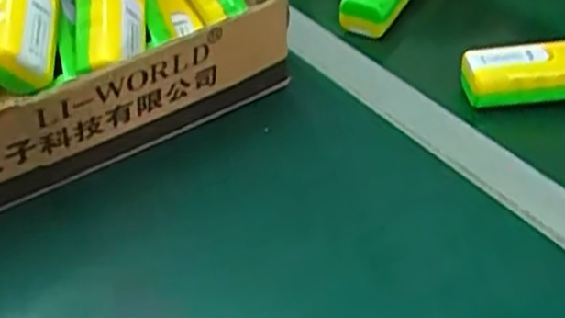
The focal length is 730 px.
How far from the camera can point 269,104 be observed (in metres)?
0.58

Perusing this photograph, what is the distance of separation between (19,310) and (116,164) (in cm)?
12.2

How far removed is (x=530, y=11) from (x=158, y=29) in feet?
2.67

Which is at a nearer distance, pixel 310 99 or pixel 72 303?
pixel 72 303

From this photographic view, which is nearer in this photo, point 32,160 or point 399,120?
point 32,160

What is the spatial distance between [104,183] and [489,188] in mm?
263

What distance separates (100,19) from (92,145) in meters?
0.09

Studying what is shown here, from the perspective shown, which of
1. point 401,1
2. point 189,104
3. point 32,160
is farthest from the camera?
point 401,1

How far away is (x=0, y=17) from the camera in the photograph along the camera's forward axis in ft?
1.64

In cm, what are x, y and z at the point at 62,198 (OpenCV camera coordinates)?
(-14.5, 2.6, 48.8)

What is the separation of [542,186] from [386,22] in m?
0.25

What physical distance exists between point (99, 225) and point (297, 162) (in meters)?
0.15

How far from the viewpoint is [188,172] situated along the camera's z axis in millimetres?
539

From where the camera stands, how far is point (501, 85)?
0.56 m

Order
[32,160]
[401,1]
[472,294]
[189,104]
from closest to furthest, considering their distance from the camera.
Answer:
1. [472,294]
2. [32,160]
3. [189,104]
4. [401,1]

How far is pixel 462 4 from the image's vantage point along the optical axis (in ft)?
2.95

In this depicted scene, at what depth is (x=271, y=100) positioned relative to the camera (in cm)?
58.0

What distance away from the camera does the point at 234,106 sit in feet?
1.84

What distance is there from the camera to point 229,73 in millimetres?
532

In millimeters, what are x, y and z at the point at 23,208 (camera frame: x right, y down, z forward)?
(-167, 32, 476)

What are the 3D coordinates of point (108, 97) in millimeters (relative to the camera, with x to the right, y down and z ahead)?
(-110, -39, 463)

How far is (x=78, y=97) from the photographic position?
0.45 m

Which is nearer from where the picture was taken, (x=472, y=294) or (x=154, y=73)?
(x=472, y=294)
